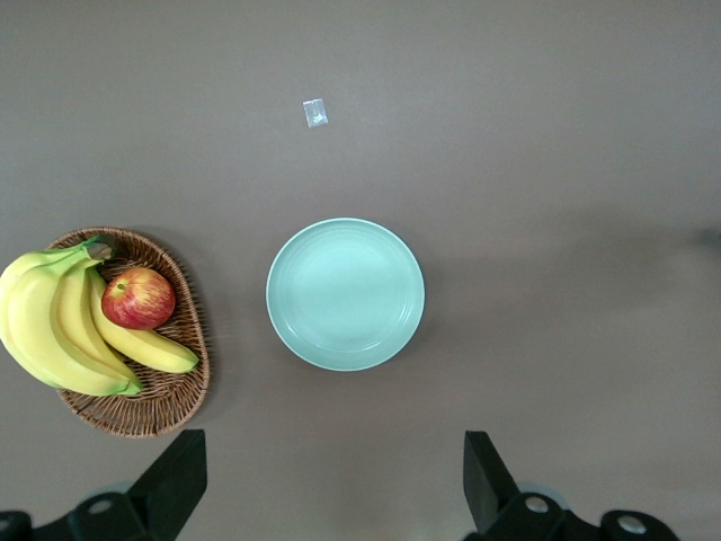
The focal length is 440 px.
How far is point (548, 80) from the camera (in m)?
0.521
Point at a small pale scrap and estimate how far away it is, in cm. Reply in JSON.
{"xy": [317, 117], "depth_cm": 52.8}
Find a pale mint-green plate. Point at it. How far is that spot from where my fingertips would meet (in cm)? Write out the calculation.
Where the fingertips would meet: pixel (336, 440), depth ≈ 16.4 cm
Pale mint-green plate: pixel (344, 292), depth ≈ 56.9 cm
Forward = object depth - fingertip depth = 56.9 - 16.4 = 40.5 cm
Right of the fingertips ≈ -1.6 cm
Down from the fingertips ≈ -4.0 cm
Distance = sqrt(forward^2 + right^2 + down^2) = sqrt(40.5^2 + (-1.6)^2 + (-4.0)^2) = 40.7 cm
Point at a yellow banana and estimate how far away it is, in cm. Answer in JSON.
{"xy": [149, 348], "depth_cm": 53.1}
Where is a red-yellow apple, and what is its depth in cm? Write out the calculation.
Position in the image: (139, 299)
Edge pixels: (138, 267), (138, 328)
Size in the image = 328 - 267 = 61 px
Actual size ≈ 7.1 cm
Distance from the camera = focal length * actual size / size in the image = 440 * 7.1 / 61 = 51.2 cm
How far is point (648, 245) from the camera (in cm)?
56.2
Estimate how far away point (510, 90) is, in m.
0.523
